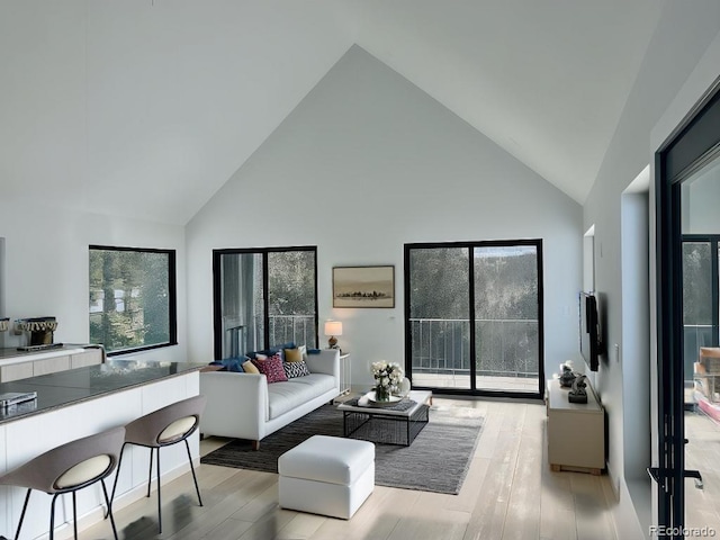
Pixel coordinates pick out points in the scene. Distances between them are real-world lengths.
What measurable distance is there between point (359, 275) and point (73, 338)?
377cm

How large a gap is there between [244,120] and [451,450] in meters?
4.99

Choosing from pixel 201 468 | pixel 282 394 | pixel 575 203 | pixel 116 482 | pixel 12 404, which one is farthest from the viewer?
pixel 575 203

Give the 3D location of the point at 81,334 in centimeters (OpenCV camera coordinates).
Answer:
(-354, 82, 662)

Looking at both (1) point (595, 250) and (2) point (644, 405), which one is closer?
(2) point (644, 405)

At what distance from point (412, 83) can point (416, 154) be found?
0.95m

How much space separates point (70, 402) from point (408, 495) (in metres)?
2.40

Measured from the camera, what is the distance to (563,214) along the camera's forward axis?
661cm

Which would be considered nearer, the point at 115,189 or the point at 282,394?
the point at 282,394

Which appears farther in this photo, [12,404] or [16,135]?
[16,135]

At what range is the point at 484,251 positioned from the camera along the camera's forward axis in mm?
7016

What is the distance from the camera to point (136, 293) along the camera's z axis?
775cm

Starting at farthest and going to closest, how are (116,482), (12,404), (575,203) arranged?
1. (575,203)
2. (116,482)
3. (12,404)

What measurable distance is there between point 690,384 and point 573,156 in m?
3.14

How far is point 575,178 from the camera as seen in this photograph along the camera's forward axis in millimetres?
5273

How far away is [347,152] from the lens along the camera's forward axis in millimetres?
7504

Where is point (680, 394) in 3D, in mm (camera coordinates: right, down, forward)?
(1162, 451, 1890)

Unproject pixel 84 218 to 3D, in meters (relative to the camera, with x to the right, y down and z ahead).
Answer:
(-3.56, -0.66, 6.73)

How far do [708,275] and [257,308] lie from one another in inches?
285

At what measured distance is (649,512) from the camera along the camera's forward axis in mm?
2586

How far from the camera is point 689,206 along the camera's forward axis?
1.76m

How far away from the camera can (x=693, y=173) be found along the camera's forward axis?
5.56ft

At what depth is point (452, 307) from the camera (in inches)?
282
